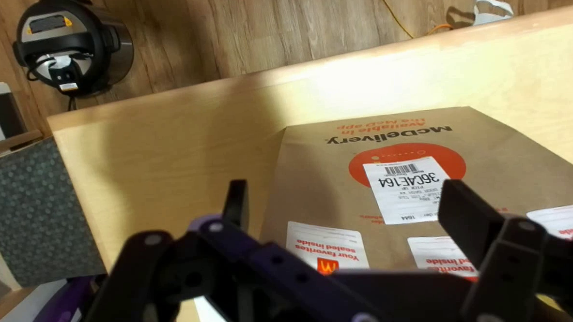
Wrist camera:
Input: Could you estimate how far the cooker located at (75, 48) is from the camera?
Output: Approximately 101.8 centimeters
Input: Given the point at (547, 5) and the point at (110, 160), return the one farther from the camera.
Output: The point at (547, 5)
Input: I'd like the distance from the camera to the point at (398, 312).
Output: Approximately 8.4 centimeters
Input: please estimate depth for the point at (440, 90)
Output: Approximately 57.9 centimeters
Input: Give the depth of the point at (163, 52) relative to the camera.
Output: Approximately 128.9 centimeters
